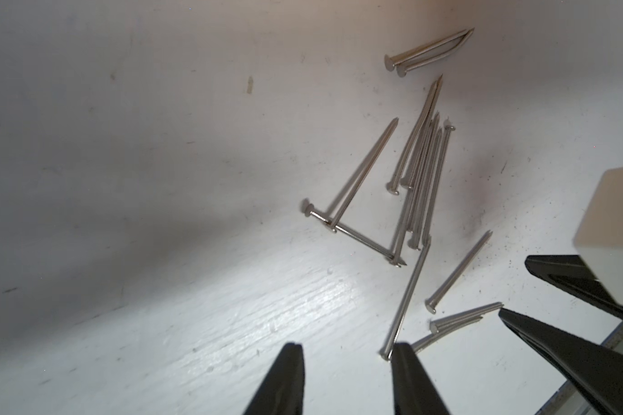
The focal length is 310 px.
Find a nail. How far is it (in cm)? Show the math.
Pixel: (439, 293)
Edges: (428, 309), (478, 241)
Size in the image = √((478 - 428)² + (309 - 241)²) = 84 px
True size ≈ 6.0 cm
Distance = focal length × true size / size in the image = 310 × 6.0 / 84 = 22.1 cm
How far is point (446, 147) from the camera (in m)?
0.199
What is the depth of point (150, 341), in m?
0.127
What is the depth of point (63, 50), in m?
0.110
